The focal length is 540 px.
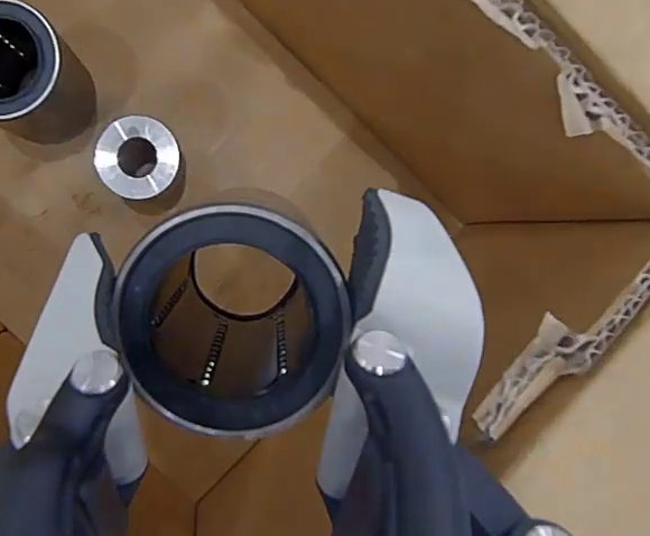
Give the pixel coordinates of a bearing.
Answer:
[231, 326]

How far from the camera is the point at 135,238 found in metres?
0.277

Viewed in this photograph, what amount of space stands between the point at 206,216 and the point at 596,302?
0.417 ft

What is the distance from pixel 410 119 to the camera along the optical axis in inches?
9.98

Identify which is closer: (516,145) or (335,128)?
(516,145)

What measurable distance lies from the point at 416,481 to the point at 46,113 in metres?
0.217

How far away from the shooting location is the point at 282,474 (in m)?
0.245

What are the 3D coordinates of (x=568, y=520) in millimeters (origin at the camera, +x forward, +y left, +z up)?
(165, -70, -74)

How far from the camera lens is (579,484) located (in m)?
0.164

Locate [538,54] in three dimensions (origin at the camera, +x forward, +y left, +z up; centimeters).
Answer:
(15.4, -5.9, 6.0)

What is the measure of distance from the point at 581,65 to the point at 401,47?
0.072m

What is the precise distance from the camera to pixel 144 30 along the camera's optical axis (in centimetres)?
26.9

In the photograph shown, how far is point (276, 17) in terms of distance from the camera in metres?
0.265

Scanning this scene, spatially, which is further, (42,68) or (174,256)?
(42,68)

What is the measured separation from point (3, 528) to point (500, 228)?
24.8 cm

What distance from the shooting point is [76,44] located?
0.263 metres

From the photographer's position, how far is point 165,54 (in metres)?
0.273

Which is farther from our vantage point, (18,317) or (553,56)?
(18,317)
